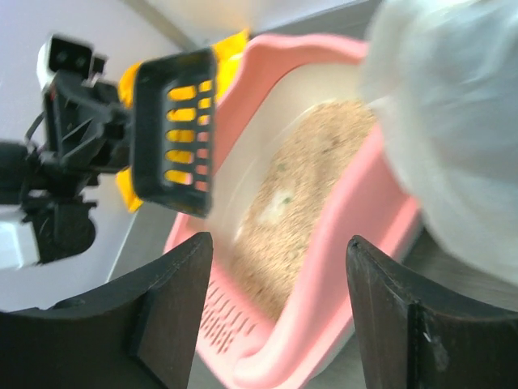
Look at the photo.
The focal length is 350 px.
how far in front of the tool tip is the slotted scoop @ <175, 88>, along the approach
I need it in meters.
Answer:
Around 0.147 m.
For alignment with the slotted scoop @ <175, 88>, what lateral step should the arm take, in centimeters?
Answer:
Left: 7.7 cm.
